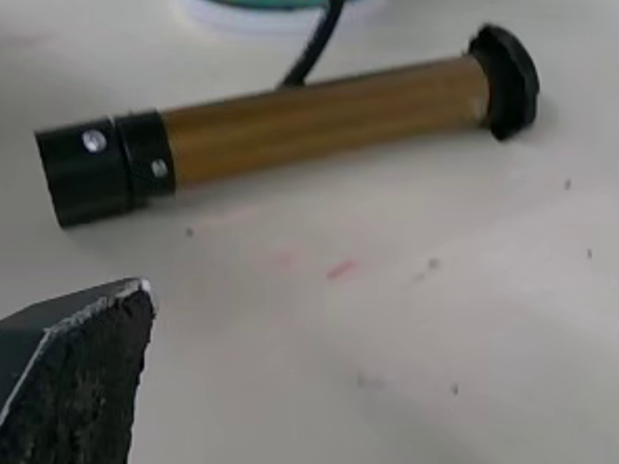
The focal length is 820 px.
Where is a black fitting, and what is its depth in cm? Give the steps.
Location: (509, 67)
Opposite edges: (496, 28), (517, 132)
Size in the image = sqrt((517 - 496)**2 + (132 - 28)**2) = 106 px
True size ~ 4.1 cm
Distance from the camera = focal length * true size / size in the image = 820 * 4.1 / 106 = 31.7 cm
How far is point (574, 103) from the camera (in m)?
0.34
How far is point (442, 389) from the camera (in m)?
0.23
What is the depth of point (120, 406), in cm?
9.0
